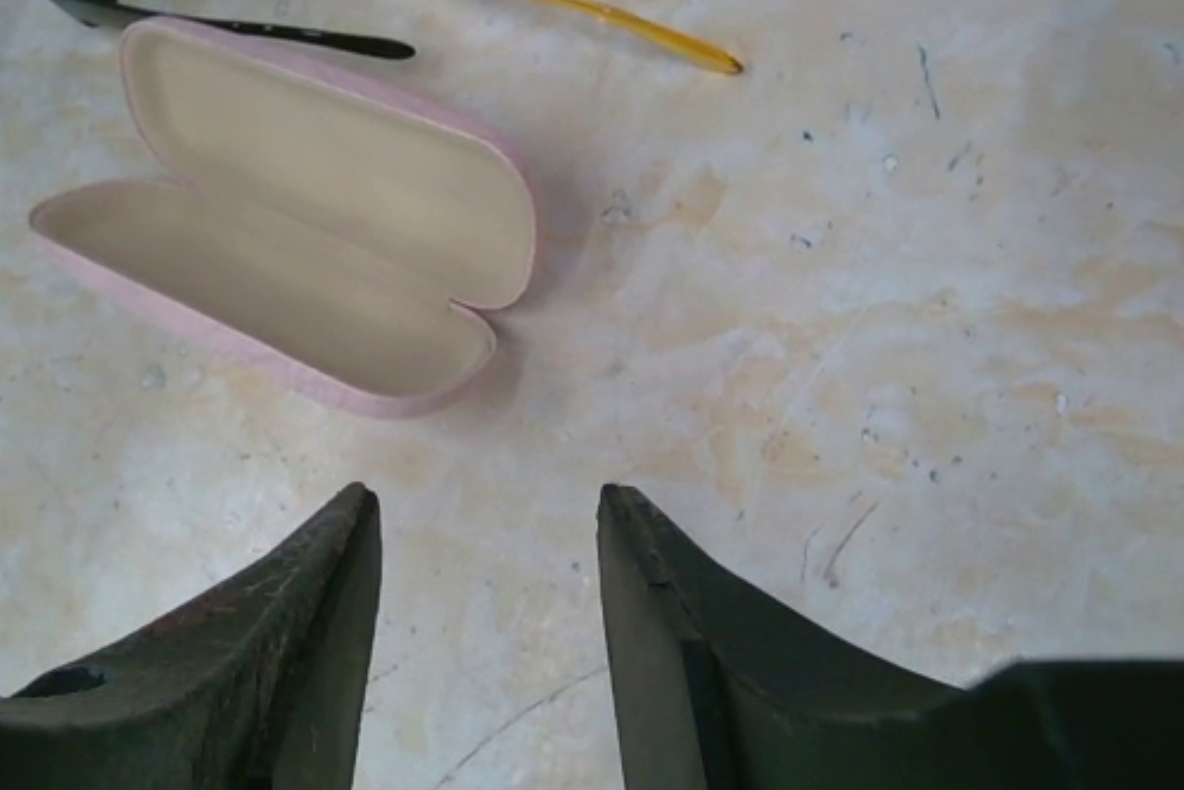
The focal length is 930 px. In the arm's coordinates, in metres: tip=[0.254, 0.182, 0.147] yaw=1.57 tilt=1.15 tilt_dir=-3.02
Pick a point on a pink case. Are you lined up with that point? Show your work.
Pink case: pixel (335, 231)
Spot straight below the gripper: (612, 557)
Gap right in the picture ≈ -0.092 m
Gap up in the picture ≈ 0.110 m
Picture right, in the arm's axes = (cos(yaw), sin(yaw)) = (cos(1.57), sin(1.57)) = (0.001, 1.000)
Picture up, in the arm's axes = (-sin(yaw), cos(yaw)) = (-1.000, 0.001)
Move = gap right × picture right + gap up × picture up = -0.092 × (0.001, 1.000) + 0.110 × (-1.000, 0.001) = (-0.110, -0.092) m
Goal = tip + move = (0.254, 0.182) + (-0.110, -0.092) = (0.144, 0.090) m
Distance to move = √((-0.110)² + (-0.092)²) = 0.143 m
Lined up (within 0.02 m)? 0.143 ≥ 0.02, so no
